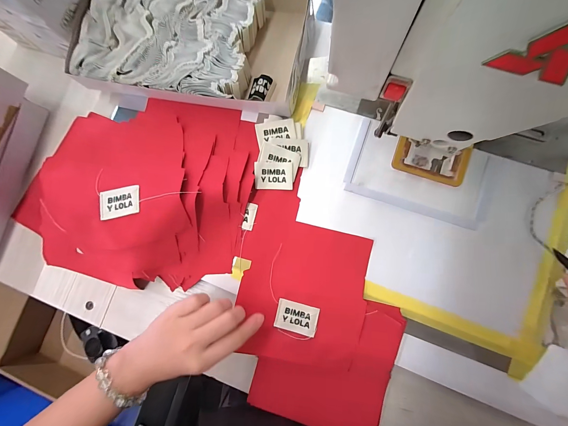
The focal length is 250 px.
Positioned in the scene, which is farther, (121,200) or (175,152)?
(175,152)

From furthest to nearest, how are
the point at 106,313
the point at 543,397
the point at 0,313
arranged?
the point at 0,313, the point at 106,313, the point at 543,397

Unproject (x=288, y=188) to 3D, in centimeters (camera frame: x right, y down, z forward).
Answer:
(0.6, -3.2, 32.5)

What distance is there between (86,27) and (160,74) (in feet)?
0.45

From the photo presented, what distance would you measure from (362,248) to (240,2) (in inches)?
13.96

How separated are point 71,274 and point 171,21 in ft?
1.25

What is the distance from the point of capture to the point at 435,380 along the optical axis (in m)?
0.29

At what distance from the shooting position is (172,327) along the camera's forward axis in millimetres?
244

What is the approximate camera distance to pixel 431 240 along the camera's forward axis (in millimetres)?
306

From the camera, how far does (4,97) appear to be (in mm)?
346

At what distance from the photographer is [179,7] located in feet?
1.11

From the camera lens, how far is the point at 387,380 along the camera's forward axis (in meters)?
0.31

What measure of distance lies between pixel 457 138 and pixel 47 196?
18.73 inches

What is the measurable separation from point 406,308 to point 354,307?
0.201 feet

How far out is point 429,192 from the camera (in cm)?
31.1

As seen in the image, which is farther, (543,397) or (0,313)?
(0,313)

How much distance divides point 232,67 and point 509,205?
1.240ft

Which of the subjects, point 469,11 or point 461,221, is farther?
point 461,221

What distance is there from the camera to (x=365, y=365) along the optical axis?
30.3 centimetres

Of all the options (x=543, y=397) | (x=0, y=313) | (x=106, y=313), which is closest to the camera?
(x=543, y=397)

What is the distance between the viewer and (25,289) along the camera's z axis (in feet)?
1.20

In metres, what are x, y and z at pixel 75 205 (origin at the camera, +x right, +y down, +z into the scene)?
(-0.256, -0.010, 0.308)

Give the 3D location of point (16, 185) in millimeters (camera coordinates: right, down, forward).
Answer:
(-406, -42, 381)
